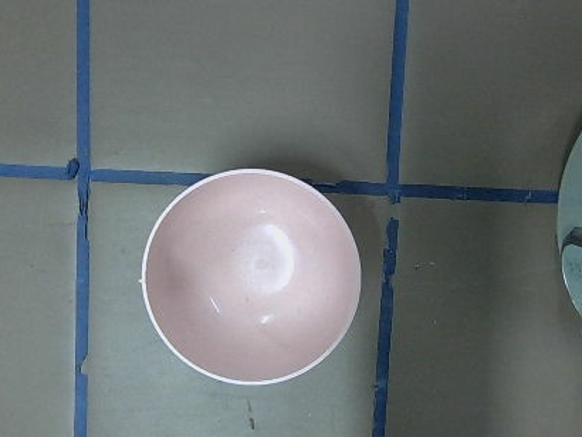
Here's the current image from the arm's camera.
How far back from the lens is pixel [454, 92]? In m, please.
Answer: Approximately 0.497 m.
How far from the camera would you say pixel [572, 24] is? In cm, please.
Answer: Approximately 48.7 cm.
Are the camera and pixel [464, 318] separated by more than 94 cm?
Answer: Nope.
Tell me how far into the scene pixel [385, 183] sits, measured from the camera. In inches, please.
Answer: Approximately 19.9 in.
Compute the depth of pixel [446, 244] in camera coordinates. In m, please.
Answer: Approximately 0.506 m.
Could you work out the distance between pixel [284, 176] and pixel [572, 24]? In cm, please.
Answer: Approximately 25.2 cm.
